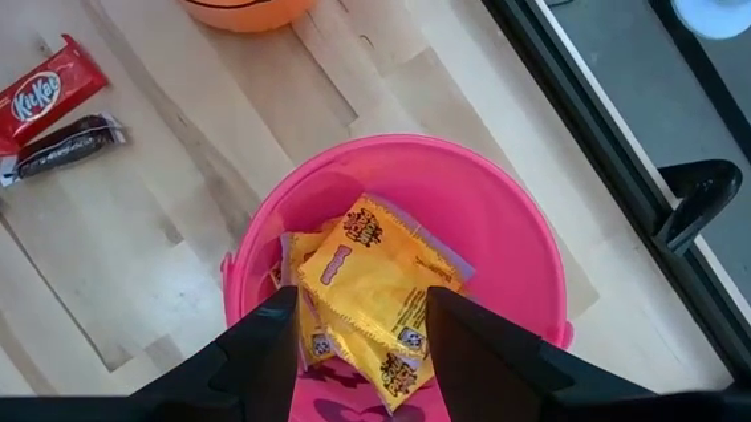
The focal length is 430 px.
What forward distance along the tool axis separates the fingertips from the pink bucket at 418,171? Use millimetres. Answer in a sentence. In the gripper's forward direction, the gap from the tips to the pink bucket at 418,171 measures 113mm.
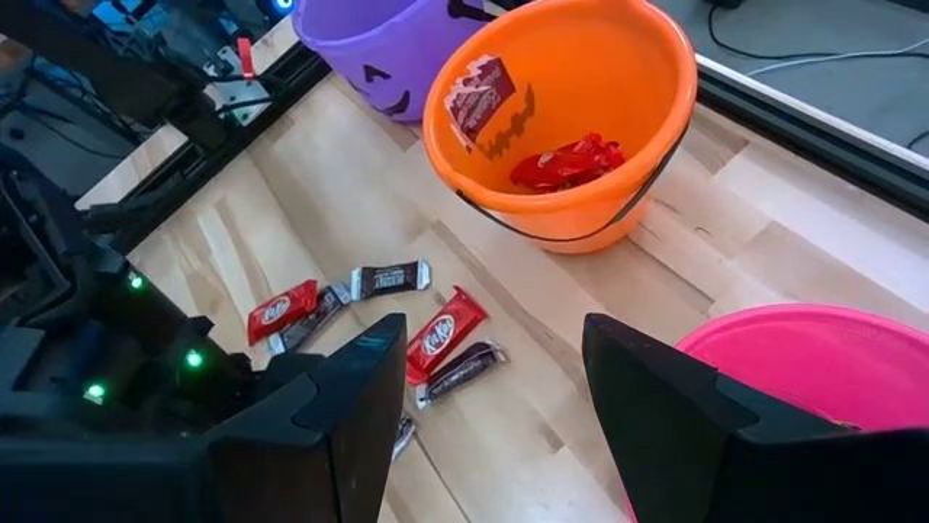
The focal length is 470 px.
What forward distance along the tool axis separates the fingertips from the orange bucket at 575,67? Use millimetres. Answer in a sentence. In the gripper's forward direction, the gap from the tips to the orange bucket at 575,67 measures 286mm.
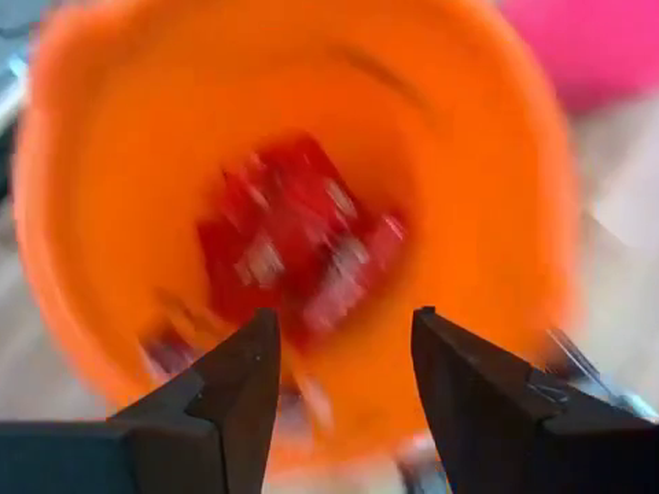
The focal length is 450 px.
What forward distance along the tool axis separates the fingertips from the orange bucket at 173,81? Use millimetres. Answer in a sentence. In the gripper's forward direction, the gap from the tips to the orange bucket at 173,81 measures 90mm.
